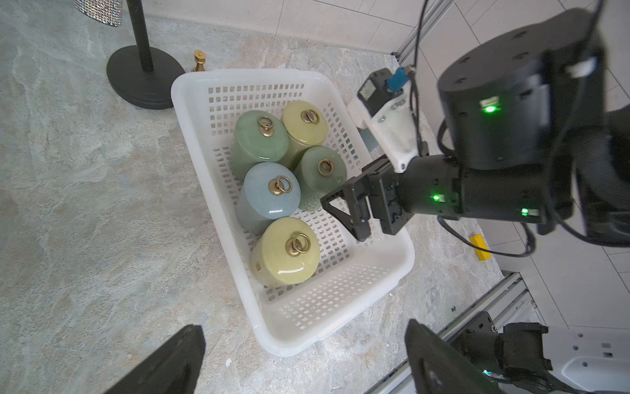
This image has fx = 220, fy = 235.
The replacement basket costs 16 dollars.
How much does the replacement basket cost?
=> 16 dollars
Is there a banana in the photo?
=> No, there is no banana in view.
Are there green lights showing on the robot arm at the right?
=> Yes, there are
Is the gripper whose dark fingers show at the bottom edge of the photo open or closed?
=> It is open
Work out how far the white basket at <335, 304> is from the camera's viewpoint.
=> 28.5 cm.
